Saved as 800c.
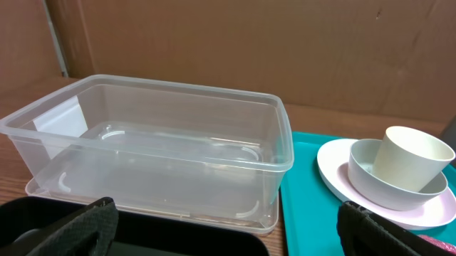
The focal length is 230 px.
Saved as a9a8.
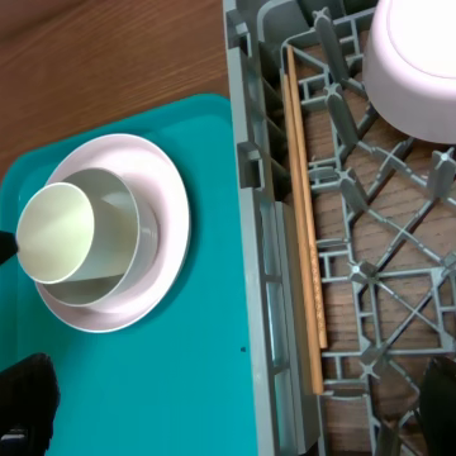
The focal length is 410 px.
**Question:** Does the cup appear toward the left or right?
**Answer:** left

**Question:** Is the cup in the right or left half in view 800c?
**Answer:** right

